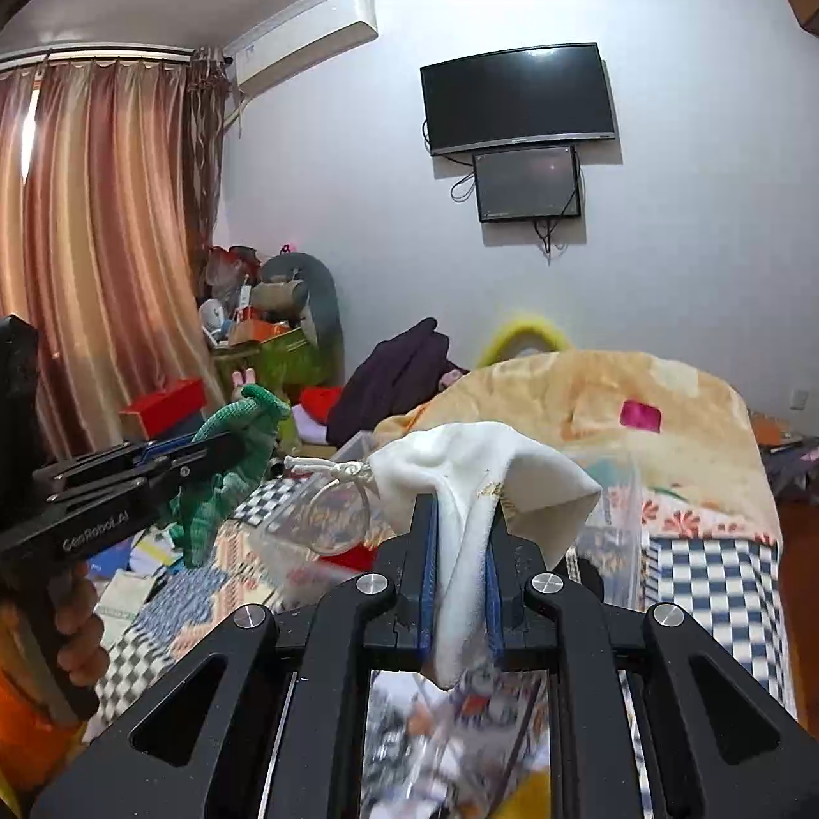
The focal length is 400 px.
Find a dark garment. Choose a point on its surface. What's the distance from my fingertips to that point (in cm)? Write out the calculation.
Where the fingertips would meet: pixel (454, 522), depth ≈ 12.9 cm
Dark garment: pixel (401, 373), depth ≈ 97.6 cm
Forward = object depth − fingertip depth = 97.6 − 12.9 = 84.7 cm
Right of the fingertips ≈ -12.6 cm
Down from the fingertips ≈ -13.4 cm
Straight-line distance = √(forward² + right² + down²) = √(84.7² + (-12.6)² + (-13.4)²) = 86.7 cm
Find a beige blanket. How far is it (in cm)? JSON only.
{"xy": [564, 399], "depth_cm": 78.4}
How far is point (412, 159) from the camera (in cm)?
141.9
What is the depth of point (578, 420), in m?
0.727
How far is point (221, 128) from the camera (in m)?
1.534
